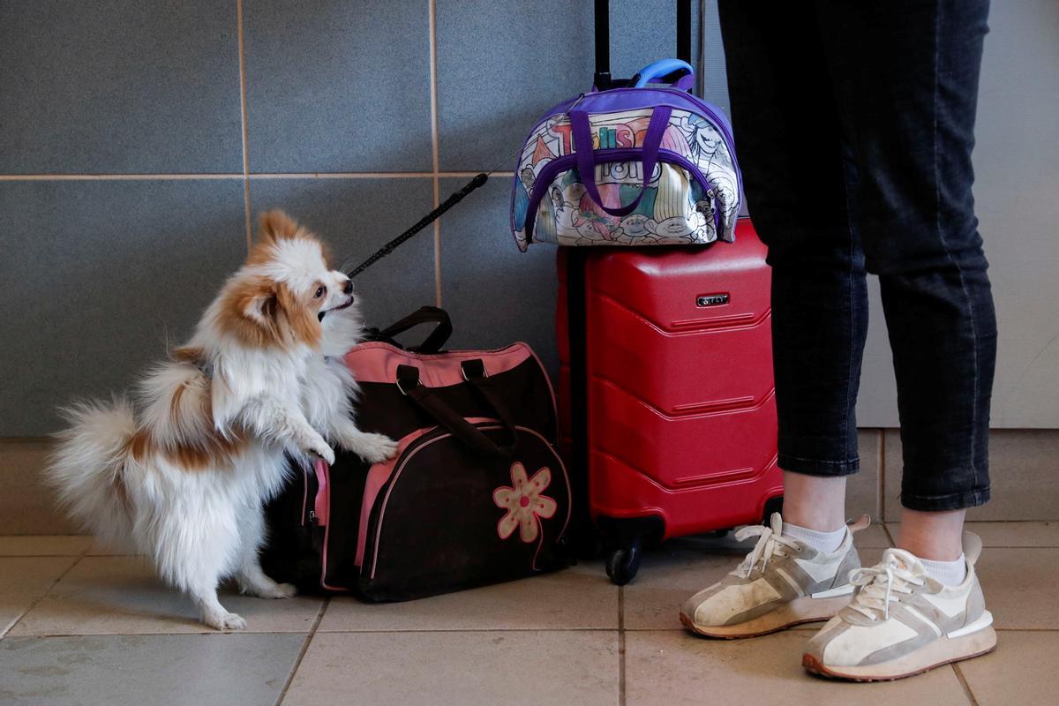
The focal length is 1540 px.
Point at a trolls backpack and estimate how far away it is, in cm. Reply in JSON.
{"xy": [628, 168], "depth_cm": 227.1}
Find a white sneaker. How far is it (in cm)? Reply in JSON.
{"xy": [904, 621], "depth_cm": 202.7}
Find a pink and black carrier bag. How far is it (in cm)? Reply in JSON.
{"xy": [433, 478], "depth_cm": 237.1}
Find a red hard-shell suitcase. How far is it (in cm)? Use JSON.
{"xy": [671, 389], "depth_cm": 236.9}
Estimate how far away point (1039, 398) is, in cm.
265.3
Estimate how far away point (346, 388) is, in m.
2.379
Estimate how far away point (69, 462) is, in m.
2.296
